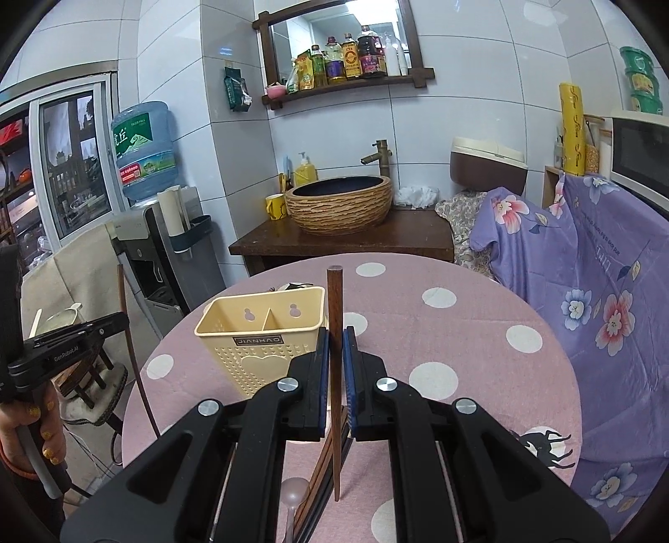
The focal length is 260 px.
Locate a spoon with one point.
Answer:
(292, 493)

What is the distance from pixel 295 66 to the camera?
847 mm

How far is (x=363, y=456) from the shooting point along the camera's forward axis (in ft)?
0.785

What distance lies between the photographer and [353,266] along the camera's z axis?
64.3cm

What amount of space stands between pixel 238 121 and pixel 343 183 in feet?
1.744

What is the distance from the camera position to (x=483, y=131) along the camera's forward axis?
2.705 feet

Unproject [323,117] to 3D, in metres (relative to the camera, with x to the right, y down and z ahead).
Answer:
(-0.054, -0.686, 1.010)

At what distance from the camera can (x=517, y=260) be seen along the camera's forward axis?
1.811ft

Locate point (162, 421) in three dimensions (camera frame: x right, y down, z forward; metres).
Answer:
(-0.276, 0.242, 0.287)

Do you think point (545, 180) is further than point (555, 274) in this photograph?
Yes

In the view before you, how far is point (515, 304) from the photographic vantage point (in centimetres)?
41.2

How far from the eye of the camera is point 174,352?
1.420 ft

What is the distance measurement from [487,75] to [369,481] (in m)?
1.277

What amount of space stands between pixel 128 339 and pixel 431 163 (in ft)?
3.701

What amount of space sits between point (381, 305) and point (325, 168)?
853mm

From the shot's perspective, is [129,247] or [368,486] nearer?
[368,486]

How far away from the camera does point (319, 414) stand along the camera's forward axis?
0.068m
